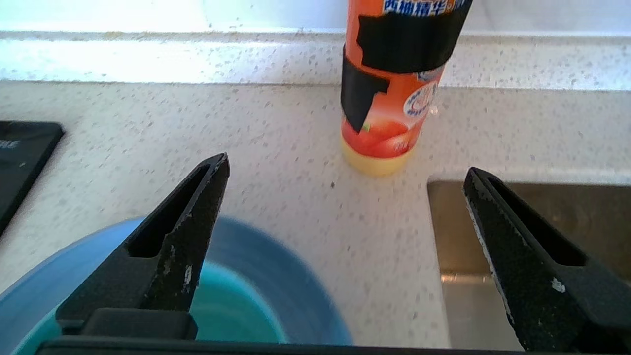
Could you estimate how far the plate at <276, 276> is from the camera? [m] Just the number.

0.163

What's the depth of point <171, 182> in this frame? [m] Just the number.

0.230

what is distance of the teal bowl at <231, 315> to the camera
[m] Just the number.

0.165

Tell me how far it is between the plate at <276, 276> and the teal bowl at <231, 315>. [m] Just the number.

0.031

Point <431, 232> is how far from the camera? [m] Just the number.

0.200

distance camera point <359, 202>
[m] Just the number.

0.213

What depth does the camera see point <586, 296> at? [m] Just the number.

0.066

